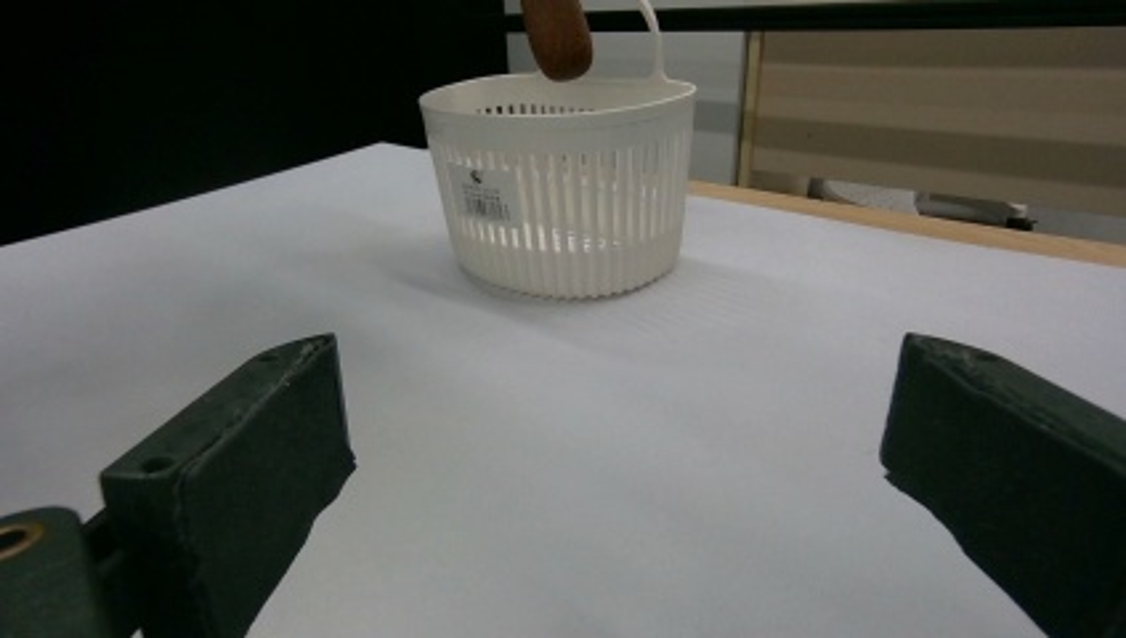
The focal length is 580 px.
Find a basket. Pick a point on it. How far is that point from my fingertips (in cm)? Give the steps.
Where the fingertips would meet: at (607, 352), depth ≈ 11.2 cm
Basket: at (564, 182), depth ≈ 28.4 cm
Ahead = object depth − fingertip depth = 28.4 − 11.2 = 17.2 cm
Right of the fingertips ≈ -0.8 cm
Down from the fingertips ≈ -7.3 cm
Distance = √(ahead² + right² + down²) = √(17.2² + (-0.8)² + (-7.3)²) = 18.7 cm
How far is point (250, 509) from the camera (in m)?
0.070
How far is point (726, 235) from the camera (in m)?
0.391
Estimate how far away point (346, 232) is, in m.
0.438
